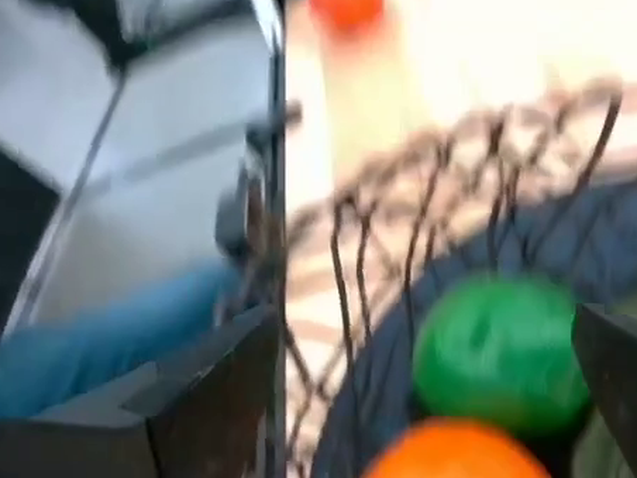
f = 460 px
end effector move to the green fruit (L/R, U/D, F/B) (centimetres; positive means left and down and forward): [-3, +4, +5]
